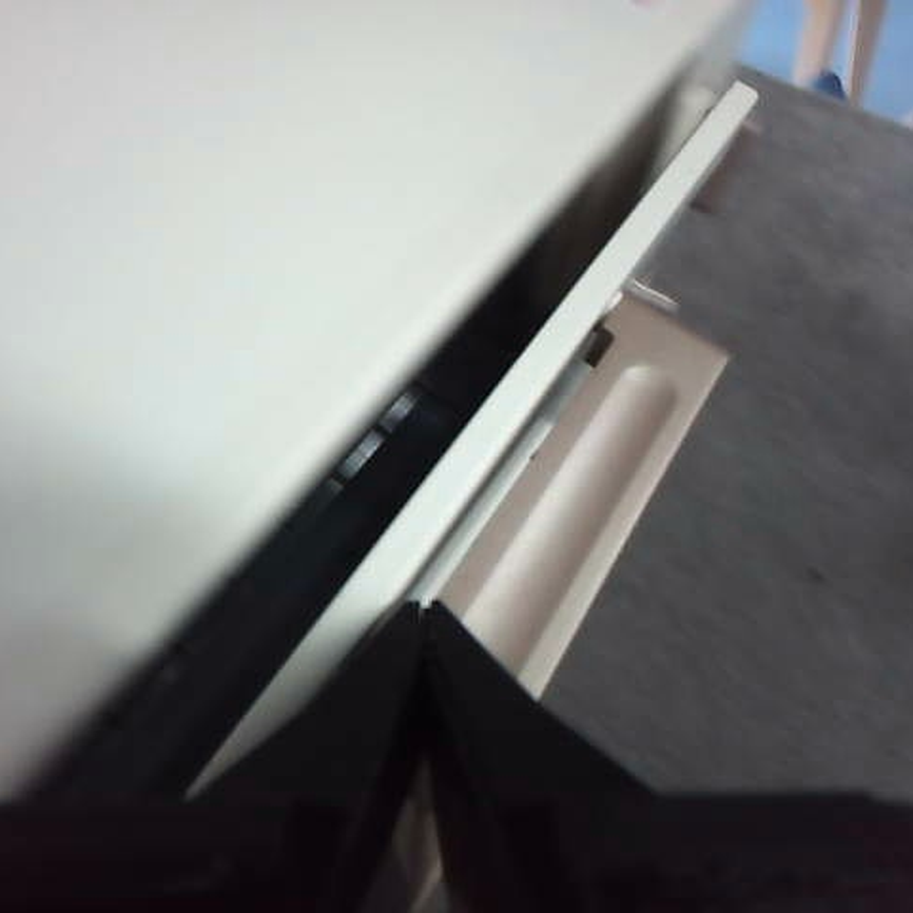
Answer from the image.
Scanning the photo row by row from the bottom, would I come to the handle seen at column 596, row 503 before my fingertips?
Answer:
No
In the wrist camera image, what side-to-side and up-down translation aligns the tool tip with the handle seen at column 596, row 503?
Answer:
3.1cm right, then 0.9cm up
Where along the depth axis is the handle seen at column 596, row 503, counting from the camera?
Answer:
About 15.5cm
